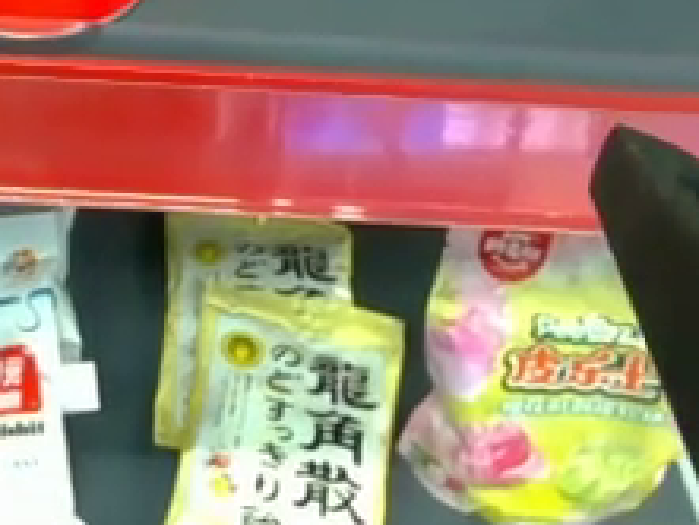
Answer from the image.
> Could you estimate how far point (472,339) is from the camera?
I'd say 0.59 m.
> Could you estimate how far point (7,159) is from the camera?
I'd say 0.26 m.
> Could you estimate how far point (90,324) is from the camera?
I'd say 0.70 m.
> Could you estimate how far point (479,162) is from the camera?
I'd say 0.29 m.
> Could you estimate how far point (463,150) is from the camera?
I'd say 0.29 m.
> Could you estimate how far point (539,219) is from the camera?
I'd say 0.31 m.
